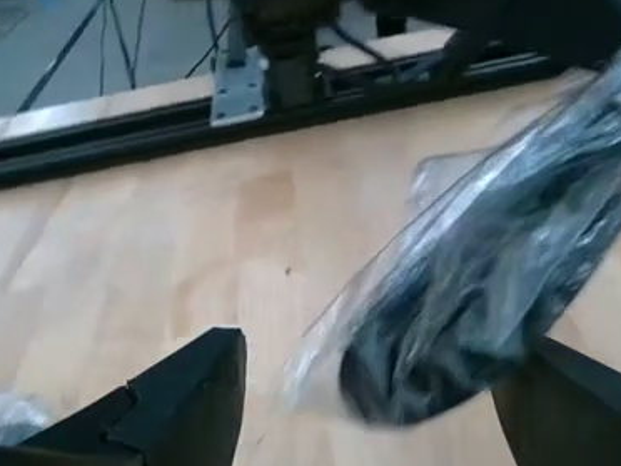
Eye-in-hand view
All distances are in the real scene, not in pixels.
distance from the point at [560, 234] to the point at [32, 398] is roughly 32.2 cm
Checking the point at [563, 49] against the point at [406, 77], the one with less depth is the point at [563, 49].
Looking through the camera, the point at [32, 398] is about 31.5 cm away.
